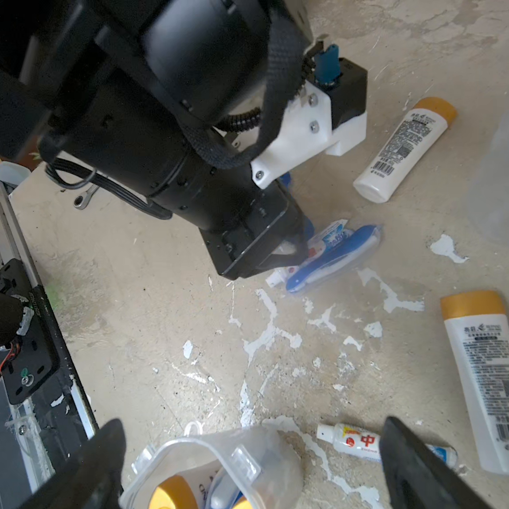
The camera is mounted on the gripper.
Lining my fingers up with the toothpaste tube located at (354, 440) takes a sideways move of 0.081 meters right.
Along the gripper's pointing direction, the toothpaste tube located at (354, 440) lies ahead of the fingertips by 0.091 meters.
In the end effector frame, the vertical misalignment between the approach axis and the toothpaste tube located at (354, 440) is 0.132 meters down.
